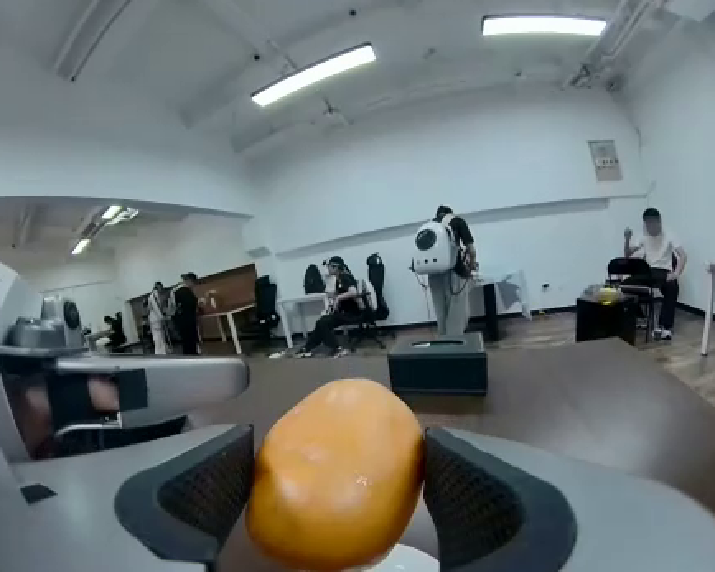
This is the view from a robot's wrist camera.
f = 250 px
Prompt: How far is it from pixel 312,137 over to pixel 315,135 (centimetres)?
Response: 6.2

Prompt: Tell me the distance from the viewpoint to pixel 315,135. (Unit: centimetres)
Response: 373.2

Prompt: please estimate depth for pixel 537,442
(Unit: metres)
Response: 0.307

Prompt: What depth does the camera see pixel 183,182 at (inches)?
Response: 106.6

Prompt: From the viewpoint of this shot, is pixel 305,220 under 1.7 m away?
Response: No.

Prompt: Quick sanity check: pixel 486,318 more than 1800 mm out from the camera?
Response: Yes.

